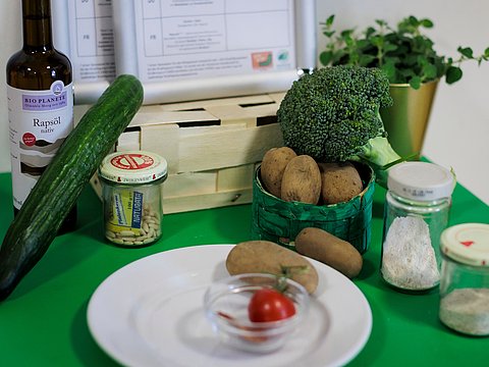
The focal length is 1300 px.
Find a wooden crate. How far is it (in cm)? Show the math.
Location: (206, 148)
Opposite edges: (92, 180), (279, 132)
Span in pixels = sqrt((279 - 92)^2 + (180 - 132)^2) = 193 px
Physical span: about 22.5 cm
Depth = focal length * physical span / span in pixels = 1300 * 22.5 / 193 = 151.6 cm
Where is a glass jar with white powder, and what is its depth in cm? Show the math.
Location: (415, 224)
Opposite edges: (406, 292), (422, 162)
Span in pixels = sqrt((422 - 406)^2 + (292 - 162)^2) = 131 px
Physical span: about 13.5 cm
Depth = focal length * physical span / span in pixels = 1300 * 13.5 / 131 = 134.0 cm
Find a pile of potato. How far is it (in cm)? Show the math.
Location: (308, 178)
Opposite edges: (261, 168), (363, 189)
Span in pixels = sqrt((363 - 261)^2 + (189 - 168)^2) = 104 px
Physical span: about 11.2 cm
Depth = focal length * physical span / span in pixels = 1300 * 11.2 / 104 = 140.0 cm
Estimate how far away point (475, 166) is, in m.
1.876
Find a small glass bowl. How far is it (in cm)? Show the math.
Location: (236, 316)
Opposite edges: (204, 305), (302, 318)
Span in pixels = sqrt((302 - 204)^2 + (318 - 305)^2) = 99 px
Physical span: about 9.4 cm
Depth = focal length * physical span / span in pixels = 1300 * 9.4 / 99 = 123.4 cm
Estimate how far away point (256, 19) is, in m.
1.612
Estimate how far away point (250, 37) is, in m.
1.614
